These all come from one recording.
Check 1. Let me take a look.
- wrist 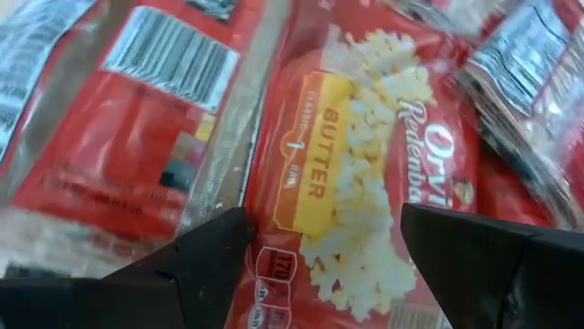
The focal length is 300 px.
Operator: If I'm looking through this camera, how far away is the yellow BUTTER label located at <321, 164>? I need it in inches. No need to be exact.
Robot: From the lens, the yellow BUTTER label located at <321, 164> is about 5 in away.
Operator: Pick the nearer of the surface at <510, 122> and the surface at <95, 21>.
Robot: When the surface at <510, 122> and the surface at <95, 21> are compared by distance to the camera, the closer is the surface at <95, 21>.
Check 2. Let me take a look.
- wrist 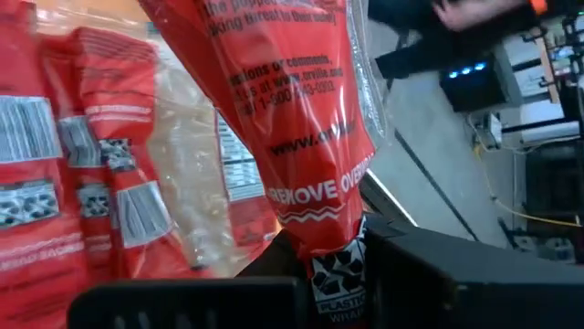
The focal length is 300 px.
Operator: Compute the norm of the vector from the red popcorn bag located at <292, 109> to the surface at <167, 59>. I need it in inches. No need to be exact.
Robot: The actual distance between the red popcorn bag located at <292, 109> and the surface at <167, 59> is close to 5 in.
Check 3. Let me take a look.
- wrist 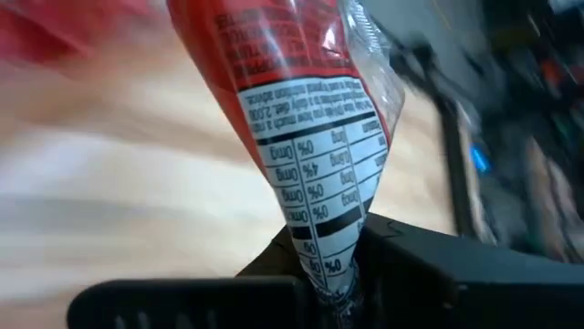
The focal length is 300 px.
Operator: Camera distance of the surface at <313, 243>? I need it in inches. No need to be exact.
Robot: The distance from the camera to the surface at <313, 243> is 3 in.
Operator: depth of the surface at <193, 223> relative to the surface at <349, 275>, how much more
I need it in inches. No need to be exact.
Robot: The depth offset of the surface at <193, 223> relative to the surface at <349, 275> is 8 in.
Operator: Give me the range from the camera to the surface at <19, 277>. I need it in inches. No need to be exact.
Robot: The photo places the surface at <19, 277> at a depth of 7 in.
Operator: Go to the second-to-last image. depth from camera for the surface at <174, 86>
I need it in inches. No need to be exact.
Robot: The estimated depth of the surface at <174, 86> from the camera is 7 in.
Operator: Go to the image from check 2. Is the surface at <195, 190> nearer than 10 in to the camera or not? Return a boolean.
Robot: True
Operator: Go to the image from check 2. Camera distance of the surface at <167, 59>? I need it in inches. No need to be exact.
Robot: The camera sees the surface at <167, 59> at a depth of 7 in.
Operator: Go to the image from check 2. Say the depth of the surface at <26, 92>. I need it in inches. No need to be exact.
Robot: The scene depth at the surface at <26, 92> is 5 in.
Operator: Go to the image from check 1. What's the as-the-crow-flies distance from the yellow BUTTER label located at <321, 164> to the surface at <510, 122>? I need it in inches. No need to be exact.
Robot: The Euclidean distance from the yellow BUTTER label located at <321, 164> to the surface at <510, 122> measures 4 in.
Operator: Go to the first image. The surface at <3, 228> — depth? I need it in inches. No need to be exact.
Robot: The surface at <3, 228> is at a depth of 4 in.
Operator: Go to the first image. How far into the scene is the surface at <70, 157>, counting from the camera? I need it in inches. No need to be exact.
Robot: From the lens, the surface at <70, 157> is about 4 in away.
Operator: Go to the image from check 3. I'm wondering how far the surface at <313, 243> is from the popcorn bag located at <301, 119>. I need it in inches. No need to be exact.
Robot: Measured in 3D, the distance from the popcorn bag located at <301, 119> to the surface at <313, 243> is 1 in.
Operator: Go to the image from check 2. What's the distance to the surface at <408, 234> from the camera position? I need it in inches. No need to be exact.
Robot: Looking through the camera, the surface at <408, 234> is about 3 in away.
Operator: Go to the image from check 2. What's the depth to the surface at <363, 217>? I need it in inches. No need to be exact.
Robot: Relative to the camera, the surface at <363, 217> sits at a depth of 3 in.
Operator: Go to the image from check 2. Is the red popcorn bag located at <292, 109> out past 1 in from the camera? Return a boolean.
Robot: True
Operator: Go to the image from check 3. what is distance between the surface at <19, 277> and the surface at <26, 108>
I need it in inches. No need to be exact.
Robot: A straight line from the surface at <19, 277> to the surface at <26, 108> would be 4 in long.
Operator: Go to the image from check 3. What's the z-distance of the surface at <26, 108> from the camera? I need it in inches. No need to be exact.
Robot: The depth of the surface at <26, 108> is 8 in.
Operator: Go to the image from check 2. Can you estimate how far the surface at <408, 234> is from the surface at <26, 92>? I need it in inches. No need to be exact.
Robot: The straight-line distance between the surface at <26, 92> and the surface at <408, 234> is 6 in.
